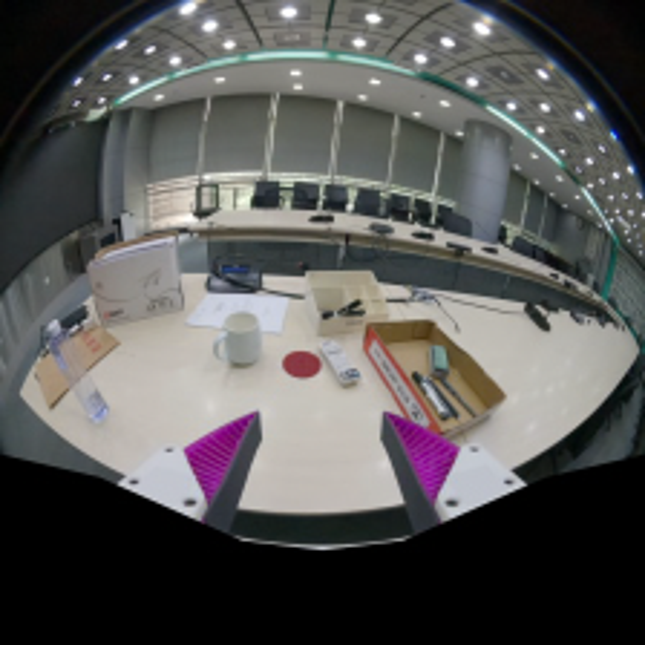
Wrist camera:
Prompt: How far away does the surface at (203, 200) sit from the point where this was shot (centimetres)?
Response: approx. 415 centimetres

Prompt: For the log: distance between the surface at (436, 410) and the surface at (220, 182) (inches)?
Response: approx. 211 inches

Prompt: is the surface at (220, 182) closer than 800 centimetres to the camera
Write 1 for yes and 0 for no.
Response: 1

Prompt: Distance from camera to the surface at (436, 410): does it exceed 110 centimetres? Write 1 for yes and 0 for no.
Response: 0

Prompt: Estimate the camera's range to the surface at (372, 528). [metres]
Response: approx. 0.93 metres

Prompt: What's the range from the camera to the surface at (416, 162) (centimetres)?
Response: approx. 489 centimetres

